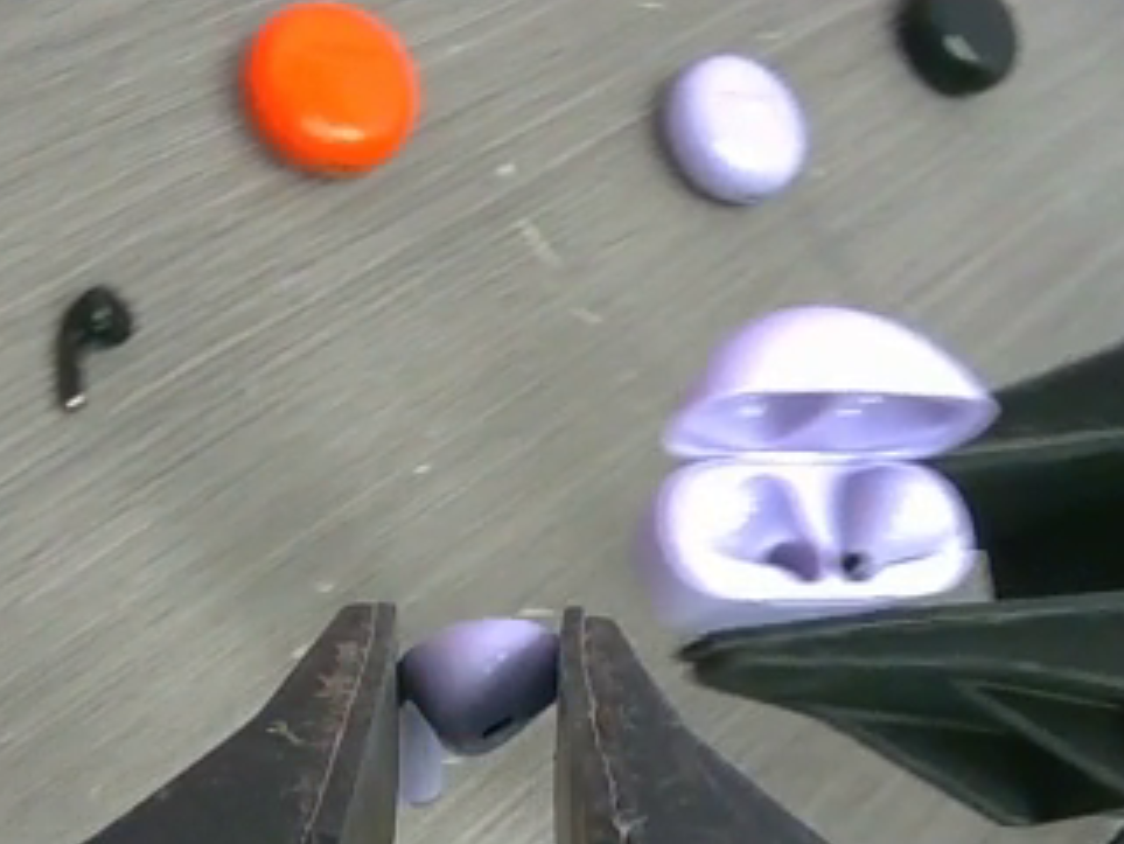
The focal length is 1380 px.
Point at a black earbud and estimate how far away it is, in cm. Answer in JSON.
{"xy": [99, 320], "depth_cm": 34.0}
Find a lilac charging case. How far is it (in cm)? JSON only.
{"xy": [807, 506], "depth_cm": 19.1}
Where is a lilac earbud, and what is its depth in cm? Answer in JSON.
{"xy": [477, 681], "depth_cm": 13.7}
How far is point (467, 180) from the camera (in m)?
0.411
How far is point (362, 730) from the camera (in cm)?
10.7
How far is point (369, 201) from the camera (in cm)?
39.3
